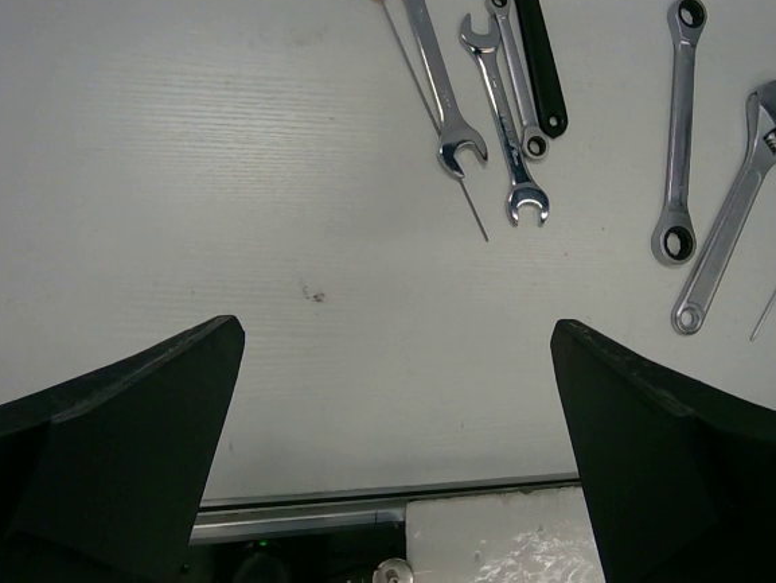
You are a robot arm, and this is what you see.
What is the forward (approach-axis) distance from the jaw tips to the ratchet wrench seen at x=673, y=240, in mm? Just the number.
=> 214
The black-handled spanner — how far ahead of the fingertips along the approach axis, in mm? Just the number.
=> 302
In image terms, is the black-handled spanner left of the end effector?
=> nope
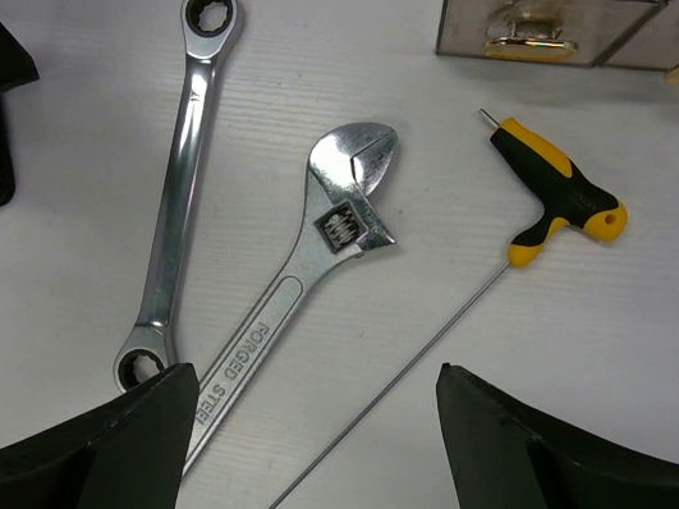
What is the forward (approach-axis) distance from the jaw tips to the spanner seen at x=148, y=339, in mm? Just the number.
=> 88
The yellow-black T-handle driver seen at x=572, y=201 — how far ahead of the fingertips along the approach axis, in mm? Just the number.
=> 113
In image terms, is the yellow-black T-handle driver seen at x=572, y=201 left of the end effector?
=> nope
